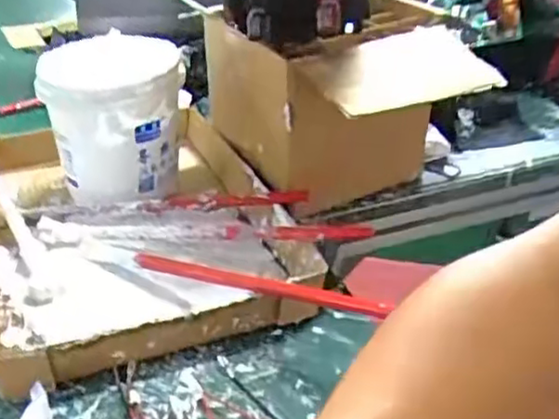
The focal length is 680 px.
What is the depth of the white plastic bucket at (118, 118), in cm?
59.7
